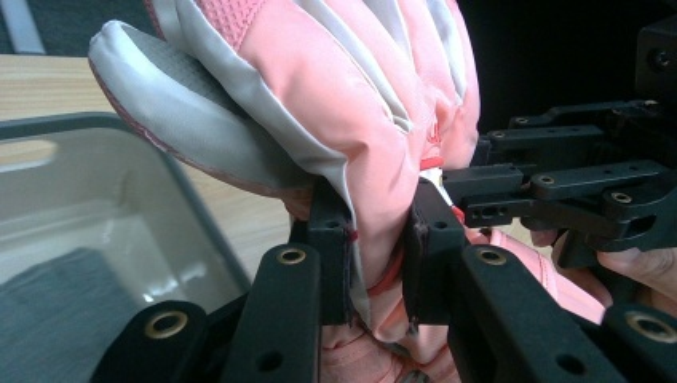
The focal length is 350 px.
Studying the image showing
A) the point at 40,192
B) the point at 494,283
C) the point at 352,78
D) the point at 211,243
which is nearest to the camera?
the point at 494,283

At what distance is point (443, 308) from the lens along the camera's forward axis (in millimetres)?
84

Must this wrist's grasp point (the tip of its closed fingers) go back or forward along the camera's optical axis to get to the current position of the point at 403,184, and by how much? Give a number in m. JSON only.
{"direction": "back", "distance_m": 0.022}

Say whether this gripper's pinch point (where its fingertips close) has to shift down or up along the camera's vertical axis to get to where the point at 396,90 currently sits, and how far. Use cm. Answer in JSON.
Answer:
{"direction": "up", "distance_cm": 3.3}

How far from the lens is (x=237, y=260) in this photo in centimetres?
20.8

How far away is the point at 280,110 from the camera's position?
81 millimetres

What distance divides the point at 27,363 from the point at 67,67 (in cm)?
28.5

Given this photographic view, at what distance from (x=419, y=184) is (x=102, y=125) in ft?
0.728

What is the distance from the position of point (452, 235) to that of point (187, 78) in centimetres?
7.4

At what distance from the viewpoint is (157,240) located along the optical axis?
10.81 inches

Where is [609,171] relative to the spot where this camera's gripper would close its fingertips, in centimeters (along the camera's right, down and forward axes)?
(9.3, -1.4, 1.8)

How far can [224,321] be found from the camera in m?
0.067

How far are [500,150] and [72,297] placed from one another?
0.905 ft

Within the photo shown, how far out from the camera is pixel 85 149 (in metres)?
0.233

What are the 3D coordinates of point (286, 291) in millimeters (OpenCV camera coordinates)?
(-9, 18, 62)

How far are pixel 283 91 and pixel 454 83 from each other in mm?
64

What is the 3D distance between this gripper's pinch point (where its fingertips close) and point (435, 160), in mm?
28

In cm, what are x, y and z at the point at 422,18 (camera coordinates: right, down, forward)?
(2.4, -4.9, 9.8)

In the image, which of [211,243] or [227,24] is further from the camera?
[211,243]

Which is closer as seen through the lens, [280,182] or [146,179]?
[280,182]

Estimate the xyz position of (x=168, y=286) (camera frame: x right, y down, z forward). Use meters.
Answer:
(-0.127, 0.072, 0.261)

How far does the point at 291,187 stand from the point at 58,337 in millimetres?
215

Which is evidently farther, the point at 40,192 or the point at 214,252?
the point at 40,192

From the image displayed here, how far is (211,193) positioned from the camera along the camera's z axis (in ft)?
1.097

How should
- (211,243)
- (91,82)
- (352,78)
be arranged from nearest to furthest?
(352,78)
(211,243)
(91,82)

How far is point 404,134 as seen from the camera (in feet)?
0.302

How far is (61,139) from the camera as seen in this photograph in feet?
0.715
